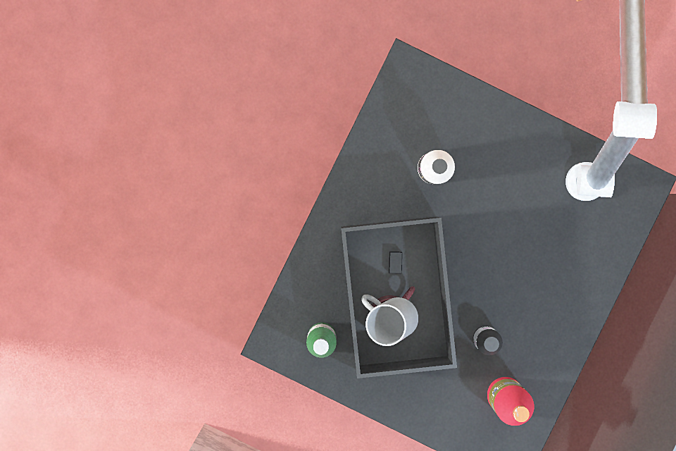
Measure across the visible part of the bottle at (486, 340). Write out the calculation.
Physical size ≈ 5.1 cm
Endpoints: (478, 349), (496, 331)
Apparent size = √((496 - 478)² + (349 - 331)²) = 25 px
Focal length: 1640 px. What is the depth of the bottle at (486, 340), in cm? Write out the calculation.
Depth = focal length · physical size / apparent size = 1640 · 5.1 / 25 = 334.6 cm
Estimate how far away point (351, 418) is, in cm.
404.3
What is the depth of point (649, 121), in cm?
285.2
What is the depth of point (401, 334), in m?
3.321
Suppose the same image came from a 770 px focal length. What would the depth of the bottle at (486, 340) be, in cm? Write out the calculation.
Depth = focal length · physical size / apparent size = 770 · 5.1 / 25 = 157.1 cm
